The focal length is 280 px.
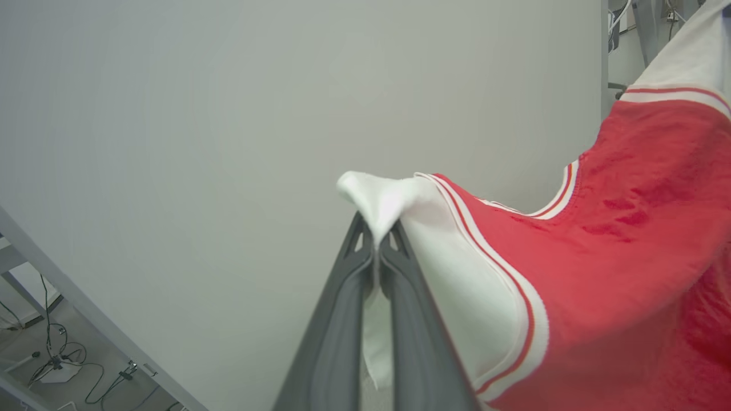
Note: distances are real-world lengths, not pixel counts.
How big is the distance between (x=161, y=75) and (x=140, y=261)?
29.0 centimetres

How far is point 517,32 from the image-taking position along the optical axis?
53.4 cm

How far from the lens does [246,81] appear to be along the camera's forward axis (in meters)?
0.415

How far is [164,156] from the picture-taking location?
16.03 inches

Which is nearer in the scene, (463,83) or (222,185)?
(222,185)

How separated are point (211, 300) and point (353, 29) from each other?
523 millimetres

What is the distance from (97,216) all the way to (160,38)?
0.275m

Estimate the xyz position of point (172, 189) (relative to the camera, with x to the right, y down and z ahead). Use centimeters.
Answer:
(-29.7, -1.2, 42.2)

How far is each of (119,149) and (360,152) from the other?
14.27 inches

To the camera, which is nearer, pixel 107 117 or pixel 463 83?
pixel 107 117

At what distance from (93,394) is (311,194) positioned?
1.455m

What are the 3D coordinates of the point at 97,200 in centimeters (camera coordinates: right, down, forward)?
(-39.3, 0.6, 39.4)

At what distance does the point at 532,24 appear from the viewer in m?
0.541

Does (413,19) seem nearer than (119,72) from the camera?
No

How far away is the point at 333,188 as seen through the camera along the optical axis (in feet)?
1.652

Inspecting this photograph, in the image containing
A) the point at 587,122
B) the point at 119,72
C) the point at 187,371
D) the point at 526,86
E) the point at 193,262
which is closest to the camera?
the point at 119,72

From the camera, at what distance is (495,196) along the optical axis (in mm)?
632

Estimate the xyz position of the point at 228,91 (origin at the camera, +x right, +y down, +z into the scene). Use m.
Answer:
(-0.204, -0.158, 0.411)

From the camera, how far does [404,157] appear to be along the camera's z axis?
1.742 ft

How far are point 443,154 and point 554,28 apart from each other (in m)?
0.353

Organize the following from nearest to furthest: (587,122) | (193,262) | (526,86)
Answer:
1. (193,262)
2. (526,86)
3. (587,122)

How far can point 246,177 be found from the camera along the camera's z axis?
452mm

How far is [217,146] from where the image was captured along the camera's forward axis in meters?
0.427
